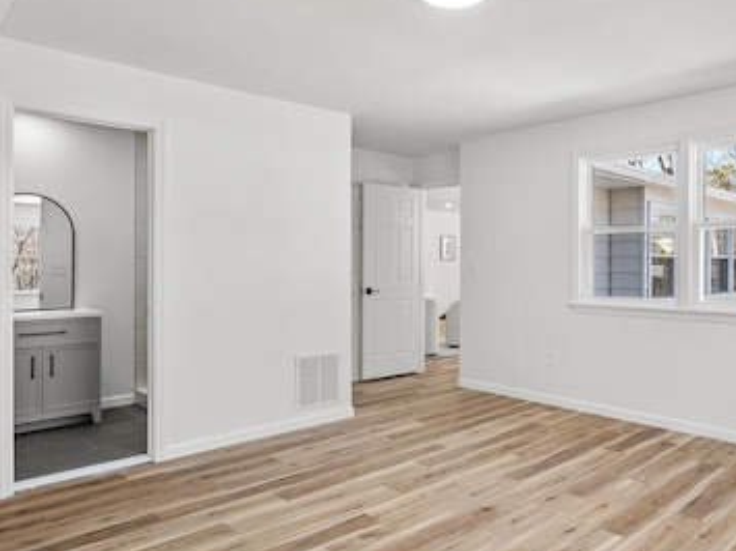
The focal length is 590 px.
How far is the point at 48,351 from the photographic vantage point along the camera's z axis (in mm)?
4908

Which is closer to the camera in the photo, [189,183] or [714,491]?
[714,491]

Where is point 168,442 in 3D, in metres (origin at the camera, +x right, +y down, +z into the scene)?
(-1.28, 1.09, 4.06)

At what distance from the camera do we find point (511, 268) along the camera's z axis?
18.2 ft

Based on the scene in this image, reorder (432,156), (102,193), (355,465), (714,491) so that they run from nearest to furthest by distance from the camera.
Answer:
1. (714,491)
2. (355,465)
3. (102,193)
4. (432,156)

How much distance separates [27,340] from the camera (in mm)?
4823

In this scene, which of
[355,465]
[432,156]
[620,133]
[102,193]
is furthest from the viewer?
[432,156]

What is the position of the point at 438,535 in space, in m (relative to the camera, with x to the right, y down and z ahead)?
(0.34, 1.22, 2.77)

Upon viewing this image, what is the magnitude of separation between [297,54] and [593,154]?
2690 mm

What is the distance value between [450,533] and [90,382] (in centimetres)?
350

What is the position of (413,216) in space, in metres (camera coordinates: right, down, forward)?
(0.55, -0.68, 6.74)

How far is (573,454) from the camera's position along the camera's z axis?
3.82 m

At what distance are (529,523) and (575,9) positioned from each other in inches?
99.7

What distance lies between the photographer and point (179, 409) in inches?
162

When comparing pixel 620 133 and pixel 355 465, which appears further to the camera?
pixel 620 133

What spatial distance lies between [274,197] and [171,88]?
3.34ft

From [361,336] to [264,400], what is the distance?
6.75 feet

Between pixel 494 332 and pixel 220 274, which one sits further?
pixel 494 332

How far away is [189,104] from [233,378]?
1919 mm

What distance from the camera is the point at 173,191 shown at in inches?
160

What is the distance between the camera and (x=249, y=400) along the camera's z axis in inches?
175

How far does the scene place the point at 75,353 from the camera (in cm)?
504

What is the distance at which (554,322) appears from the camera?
5.15 m
